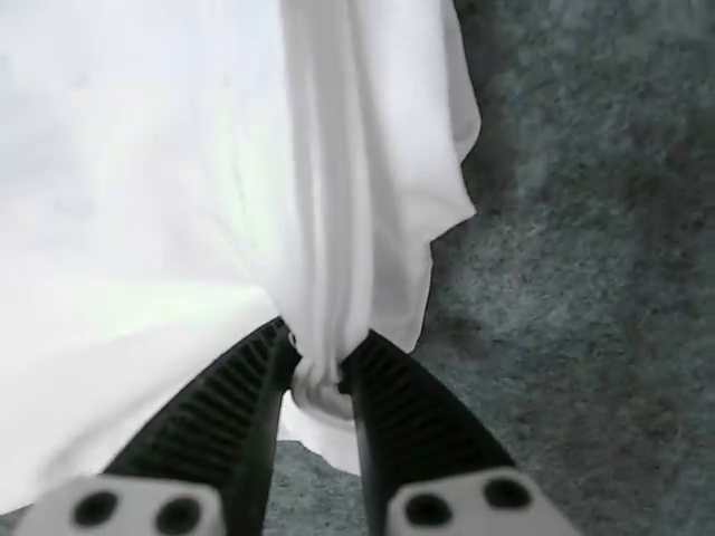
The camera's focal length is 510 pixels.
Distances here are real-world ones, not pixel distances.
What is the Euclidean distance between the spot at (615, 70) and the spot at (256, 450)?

Around 4.0 inches, point to point.

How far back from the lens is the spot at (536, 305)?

5.4 inches or so.

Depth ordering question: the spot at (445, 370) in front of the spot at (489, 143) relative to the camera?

no

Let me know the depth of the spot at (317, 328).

Around 4.6 inches.

